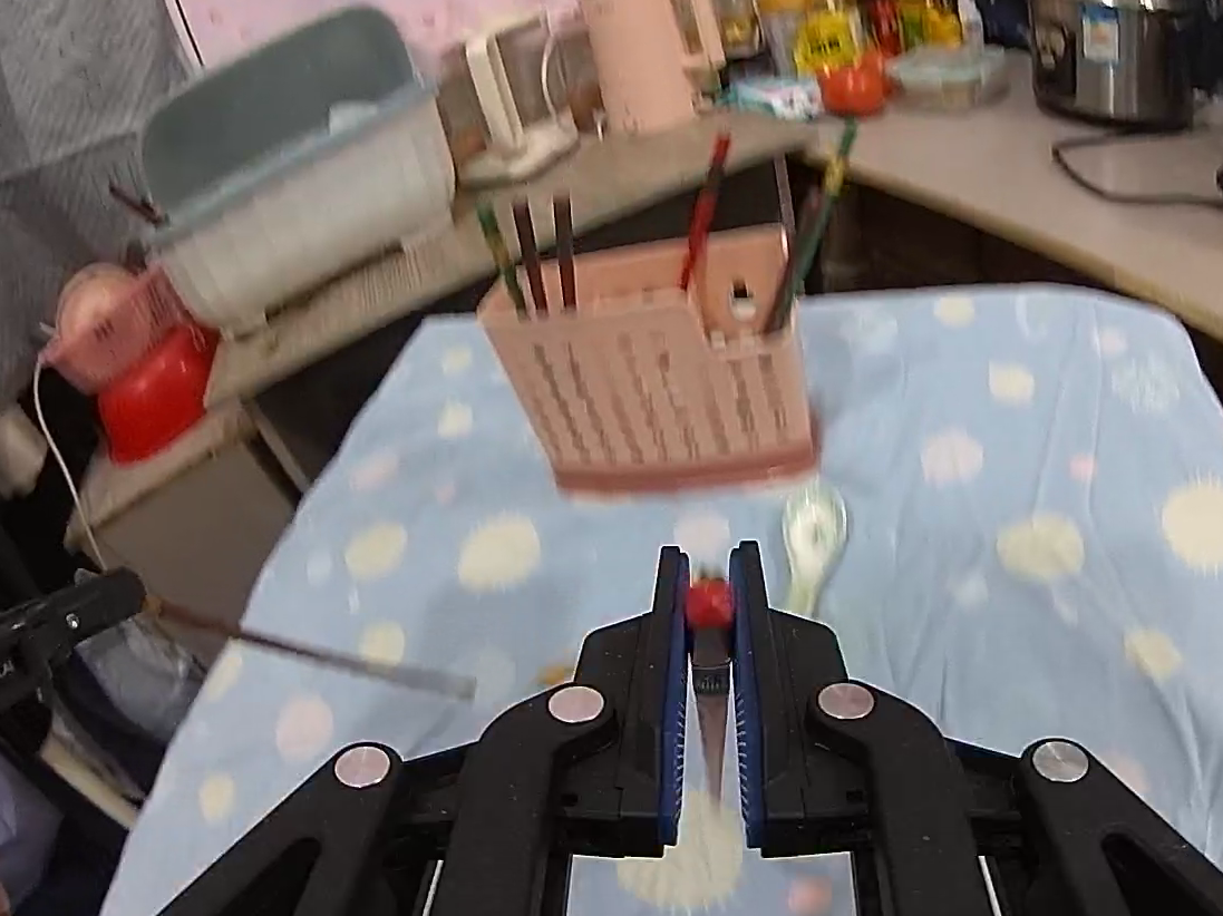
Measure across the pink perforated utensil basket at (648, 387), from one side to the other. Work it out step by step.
Physical size ≈ 15.8 cm
Opposite edges: (626, 250), (665, 490)
Size in pixels = √((665 - 626)² + (490 - 250)²) = 243 px
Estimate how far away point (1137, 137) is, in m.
0.728
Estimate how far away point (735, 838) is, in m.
0.270
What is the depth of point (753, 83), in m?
1.023
